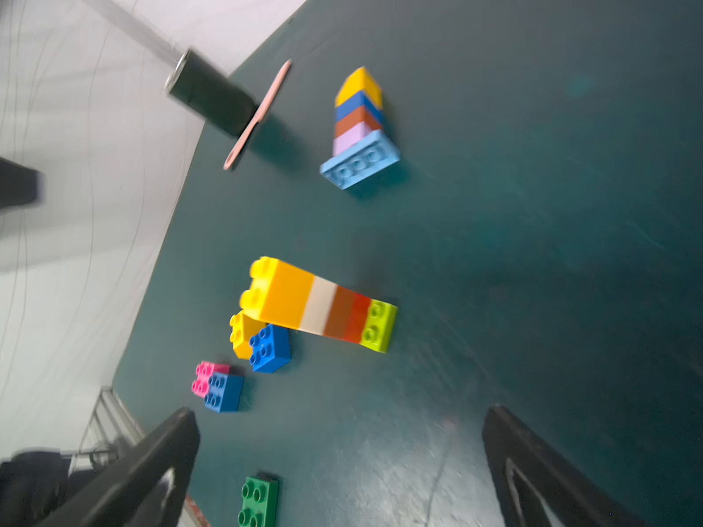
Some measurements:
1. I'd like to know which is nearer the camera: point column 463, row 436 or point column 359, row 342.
point column 463, row 436
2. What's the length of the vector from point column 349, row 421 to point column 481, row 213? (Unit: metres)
approximately 0.157 m
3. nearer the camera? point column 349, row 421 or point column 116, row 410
point column 349, row 421
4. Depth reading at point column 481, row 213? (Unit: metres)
approximately 0.196 m
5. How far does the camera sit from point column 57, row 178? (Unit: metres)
approximately 0.537 m
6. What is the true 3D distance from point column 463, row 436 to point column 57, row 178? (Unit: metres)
approximately 0.777 m
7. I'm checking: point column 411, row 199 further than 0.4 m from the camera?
no
